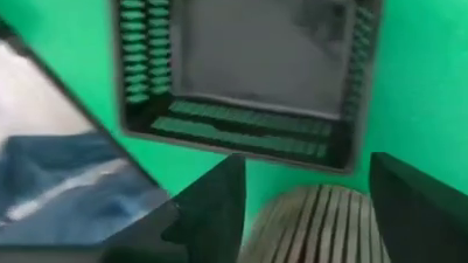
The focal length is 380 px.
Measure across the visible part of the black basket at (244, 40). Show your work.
Actual span ≈ 15.3 cm
Edge pixels: (117, 55), (370, 74)
Apparent span = √((370 − 117)² + (74 − 55)²) = 254 px
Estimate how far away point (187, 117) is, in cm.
26.8
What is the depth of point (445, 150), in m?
0.256
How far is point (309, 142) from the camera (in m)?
0.249
